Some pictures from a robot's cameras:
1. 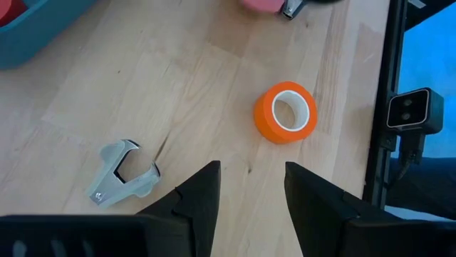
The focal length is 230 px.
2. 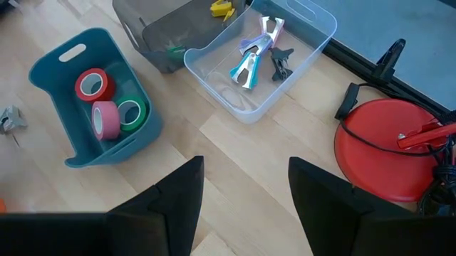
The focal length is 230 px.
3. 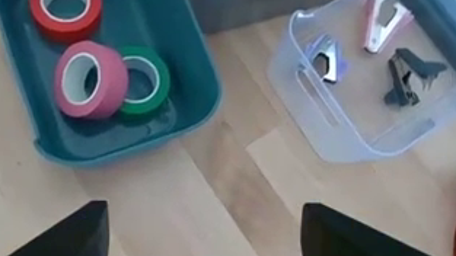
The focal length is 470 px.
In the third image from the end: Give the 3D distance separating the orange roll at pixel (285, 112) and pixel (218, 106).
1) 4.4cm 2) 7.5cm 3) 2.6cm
2
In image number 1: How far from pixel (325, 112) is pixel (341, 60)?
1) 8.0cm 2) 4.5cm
1
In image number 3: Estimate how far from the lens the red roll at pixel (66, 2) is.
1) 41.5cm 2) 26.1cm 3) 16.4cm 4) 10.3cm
1
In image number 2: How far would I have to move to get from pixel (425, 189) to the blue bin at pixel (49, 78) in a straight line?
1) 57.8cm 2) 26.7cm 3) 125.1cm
1
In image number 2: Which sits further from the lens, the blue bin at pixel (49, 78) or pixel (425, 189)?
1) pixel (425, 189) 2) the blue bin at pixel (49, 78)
2
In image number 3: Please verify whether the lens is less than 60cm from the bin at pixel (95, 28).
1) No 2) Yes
2
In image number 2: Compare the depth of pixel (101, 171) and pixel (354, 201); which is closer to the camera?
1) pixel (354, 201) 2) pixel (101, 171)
1
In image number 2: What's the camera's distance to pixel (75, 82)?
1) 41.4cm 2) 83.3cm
1
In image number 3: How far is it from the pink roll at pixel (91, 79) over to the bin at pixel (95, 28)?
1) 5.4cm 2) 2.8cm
1
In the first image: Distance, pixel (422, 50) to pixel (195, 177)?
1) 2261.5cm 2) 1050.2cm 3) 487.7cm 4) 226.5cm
4
